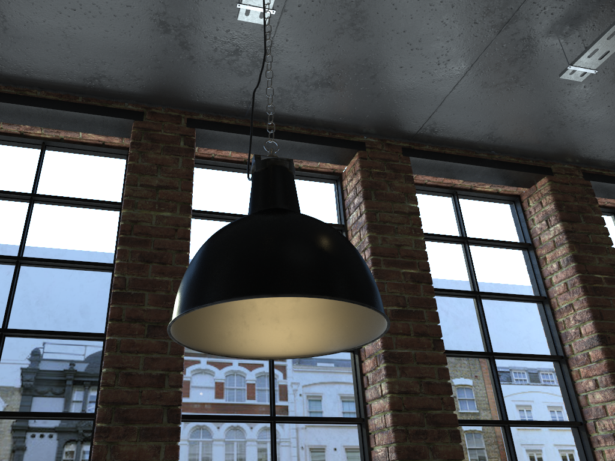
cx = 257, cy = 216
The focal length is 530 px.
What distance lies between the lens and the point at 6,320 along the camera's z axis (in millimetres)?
2327

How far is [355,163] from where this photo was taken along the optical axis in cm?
295

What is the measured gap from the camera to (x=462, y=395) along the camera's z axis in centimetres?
270

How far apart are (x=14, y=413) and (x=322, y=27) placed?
2069mm

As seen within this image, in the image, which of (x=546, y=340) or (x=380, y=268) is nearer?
(x=380, y=268)

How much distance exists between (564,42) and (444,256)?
4.14 feet

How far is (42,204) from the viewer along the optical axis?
8.68ft

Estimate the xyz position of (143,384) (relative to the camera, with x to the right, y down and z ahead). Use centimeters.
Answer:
(-44, 66, 208)

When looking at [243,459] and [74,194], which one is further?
[74,194]

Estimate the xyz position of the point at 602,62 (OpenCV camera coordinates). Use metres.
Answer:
(1.51, -0.68, 2.33)

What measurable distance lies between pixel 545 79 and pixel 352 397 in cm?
183

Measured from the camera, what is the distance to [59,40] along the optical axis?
2349 mm

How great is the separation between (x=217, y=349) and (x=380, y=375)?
3.95 ft

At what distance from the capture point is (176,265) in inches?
93.0

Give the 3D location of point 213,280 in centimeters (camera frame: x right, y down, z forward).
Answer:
(-9, 13, 112)

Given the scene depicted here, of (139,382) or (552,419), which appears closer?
(139,382)

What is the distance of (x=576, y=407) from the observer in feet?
9.14

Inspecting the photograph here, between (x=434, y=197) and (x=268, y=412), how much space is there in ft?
5.52

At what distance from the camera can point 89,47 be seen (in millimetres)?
2384

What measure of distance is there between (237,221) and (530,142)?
249 cm

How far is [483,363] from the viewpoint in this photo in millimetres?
2811

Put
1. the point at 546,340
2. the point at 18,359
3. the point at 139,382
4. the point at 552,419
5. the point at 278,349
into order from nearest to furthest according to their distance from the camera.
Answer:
1. the point at 278,349
2. the point at 139,382
3. the point at 18,359
4. the point at 552,419
5. the point at 546,340

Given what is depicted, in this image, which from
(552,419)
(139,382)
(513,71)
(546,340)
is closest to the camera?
(139,382)
